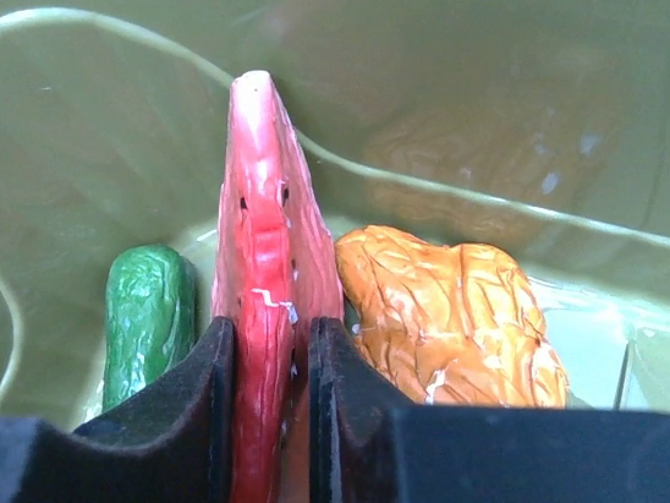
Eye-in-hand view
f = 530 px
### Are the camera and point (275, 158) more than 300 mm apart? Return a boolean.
False

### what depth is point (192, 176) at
16.7 cm.

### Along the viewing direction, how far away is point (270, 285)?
11.8 cm.

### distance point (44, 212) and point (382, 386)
11.0 cm.

